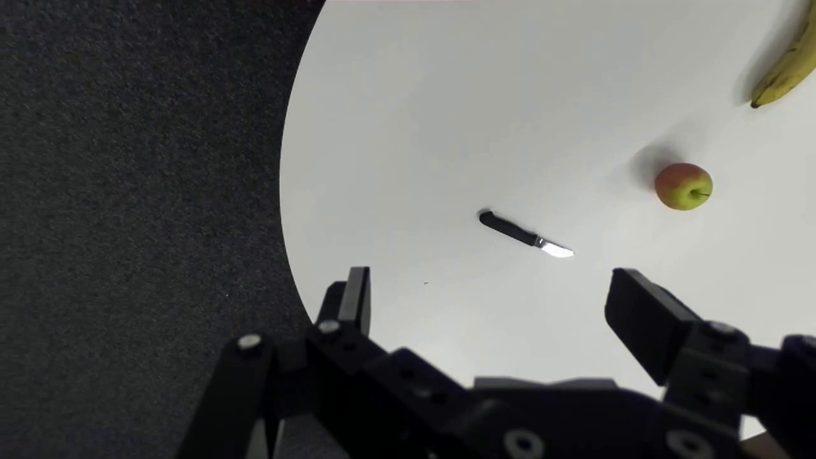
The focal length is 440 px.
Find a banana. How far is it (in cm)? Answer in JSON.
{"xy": [794, 65], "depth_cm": 57.0}
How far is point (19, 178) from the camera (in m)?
1.41
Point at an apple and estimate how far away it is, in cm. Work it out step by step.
Pixel: (684, 185)
Edges: (683, 163), (683, 210)
Size in the image = 210 - 163 = 47 px
Real size ~ 6.6 cm
Distance from the camera = focal length * real size / size in the image = 440 * 6.6 / 47 = 61.8 cm
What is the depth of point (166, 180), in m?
1.43
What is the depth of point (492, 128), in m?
0.63
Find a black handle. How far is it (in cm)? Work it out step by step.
Pixel: (508, 228)
Edges: (480, 214), (534, 242)
Size in the image = sqrt((534 - 480)**2 + (242 - 214)**2) = 61 px
Real size ~ 10.1 cm
Distance from the camera = focal length * real size / size in the image = 440 * 10.1 / 61 = 72.9 cm
